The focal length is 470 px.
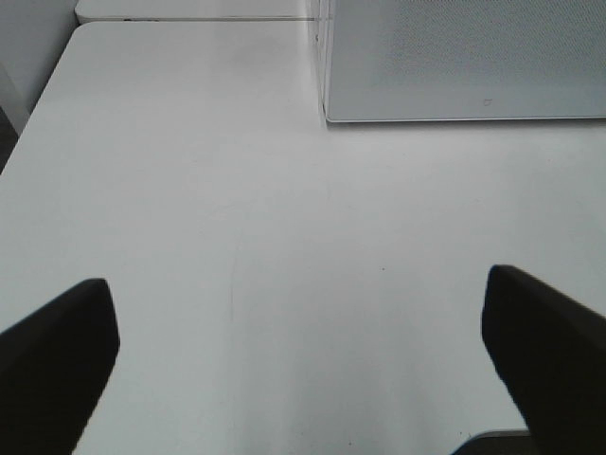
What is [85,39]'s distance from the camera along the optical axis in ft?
2.175

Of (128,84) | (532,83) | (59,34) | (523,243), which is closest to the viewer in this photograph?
(523,243)

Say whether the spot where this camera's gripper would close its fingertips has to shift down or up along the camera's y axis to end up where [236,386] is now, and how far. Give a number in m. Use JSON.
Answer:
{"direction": "down", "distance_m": 0.098}

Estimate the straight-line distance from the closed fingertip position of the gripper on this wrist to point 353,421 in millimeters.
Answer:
237

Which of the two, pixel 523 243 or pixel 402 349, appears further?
pixel 523 243

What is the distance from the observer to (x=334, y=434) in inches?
12.56

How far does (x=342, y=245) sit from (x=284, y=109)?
0.690ft

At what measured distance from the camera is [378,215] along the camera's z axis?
1.465 ft

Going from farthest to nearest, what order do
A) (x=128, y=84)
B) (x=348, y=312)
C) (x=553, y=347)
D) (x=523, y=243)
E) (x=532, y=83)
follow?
1. (x=128, y=84)
2. (x=532, y=83)
3. (x=523, y=243)
4. (x=348, y=312)
5. (x=553, y=347)

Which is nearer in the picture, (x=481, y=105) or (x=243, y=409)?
(x=243, y=409)

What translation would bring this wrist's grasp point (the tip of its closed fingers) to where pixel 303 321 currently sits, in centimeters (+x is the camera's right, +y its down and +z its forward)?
(0.2, 6.0, 25.3)

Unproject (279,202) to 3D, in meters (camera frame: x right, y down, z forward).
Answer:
(-0.021, -0.004, 0.458)

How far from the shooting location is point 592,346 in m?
0.082

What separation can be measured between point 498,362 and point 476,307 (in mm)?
288

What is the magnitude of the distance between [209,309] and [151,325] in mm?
46

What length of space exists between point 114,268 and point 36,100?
0.314 m

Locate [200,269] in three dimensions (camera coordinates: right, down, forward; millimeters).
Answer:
(-87, 54, 405)

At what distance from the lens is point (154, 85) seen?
1.930 feet

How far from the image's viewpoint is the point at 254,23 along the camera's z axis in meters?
0.696

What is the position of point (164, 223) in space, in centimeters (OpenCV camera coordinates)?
(-12.8, 1.5, 43.9)

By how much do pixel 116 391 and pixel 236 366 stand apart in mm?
85

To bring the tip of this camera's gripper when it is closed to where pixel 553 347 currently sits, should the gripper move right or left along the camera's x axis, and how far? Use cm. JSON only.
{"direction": "right", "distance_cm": 5.0}

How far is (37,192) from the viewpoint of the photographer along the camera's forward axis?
0.464 metres

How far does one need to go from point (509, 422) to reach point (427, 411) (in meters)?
0.056

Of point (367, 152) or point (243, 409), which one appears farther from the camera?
point (367, 152)

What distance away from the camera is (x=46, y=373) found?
91mm

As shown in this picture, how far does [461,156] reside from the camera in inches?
19.75
